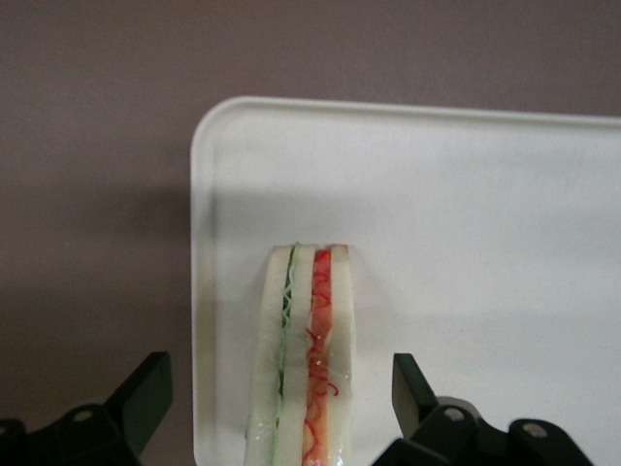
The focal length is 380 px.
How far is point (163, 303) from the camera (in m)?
0.252
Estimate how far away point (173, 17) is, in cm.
21.9
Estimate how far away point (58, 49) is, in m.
0.224
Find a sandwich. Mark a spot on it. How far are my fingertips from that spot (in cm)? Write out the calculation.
Where the fingertips would meet: at (285, 358), depth ~ 16.3 cm
Sandwich: at (302, 360), depth ~ 18.1 cm
Ahead = object depth - fingertip depth = 18.1 - 16.3 = 1.8 cm
Right of the fingertips ~ 0.7 cm
Down from the fingertips ~ 0.6 cm
Distance = sqrt(ahead**2 + right**2 + down**2) = sqrt(1.8**2 + 0.7**2 + 0.6**2) = 2.0 cm
